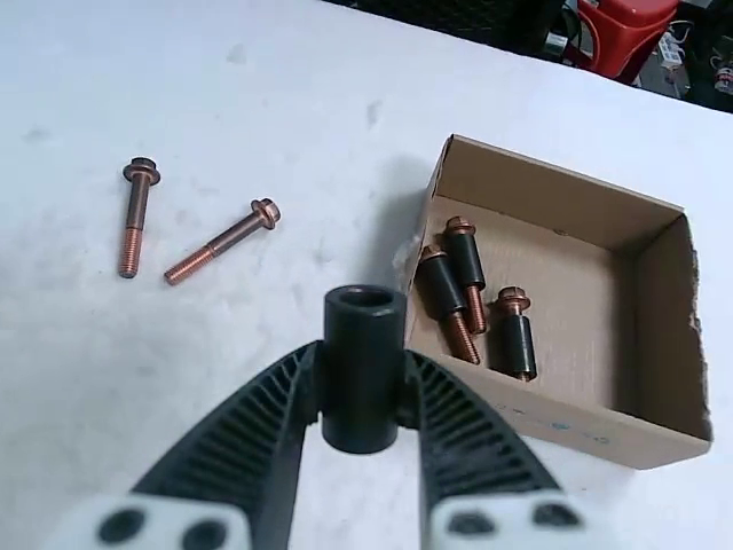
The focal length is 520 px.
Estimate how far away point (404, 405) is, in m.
0.13
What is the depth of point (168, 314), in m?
0.27
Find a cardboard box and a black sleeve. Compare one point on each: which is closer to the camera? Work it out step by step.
Cardboard box: pixel (659, 311), depth: about 30.9 cm
Black sleeve: pixel (363, 345), depth: about 12.2 cm
Compare the depths: 12.2 < 30.9
Closer: black sleeve
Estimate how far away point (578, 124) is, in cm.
41.7
